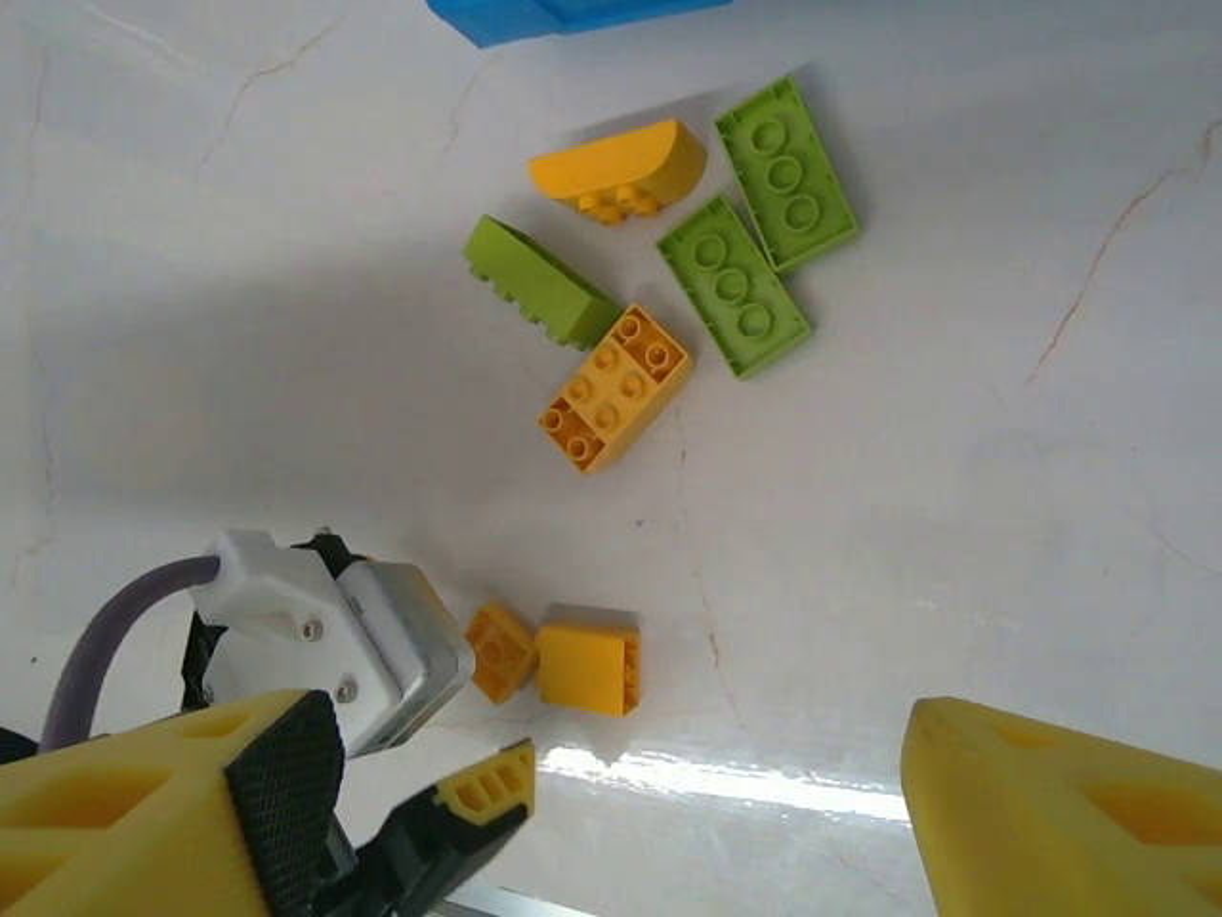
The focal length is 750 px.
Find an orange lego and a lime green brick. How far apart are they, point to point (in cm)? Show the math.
Orange lego: pixel (642, 170), depth ≈ 27.1 cm
Lime green brick: pixel (527, 276), depth ≈ 29.4 cm
Gap across the image ≈ 5.5 cm
Depth gap = 29.4 - 27.1 = 2.3 cm
Straight-line distance = sqrt(gap across the image^2 + depth gap^2) = sqrt(5.5^2 + 2.3^2) = 6.0 cm
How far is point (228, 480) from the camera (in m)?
0.420
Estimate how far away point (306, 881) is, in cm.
8.7
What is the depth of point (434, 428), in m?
0.353
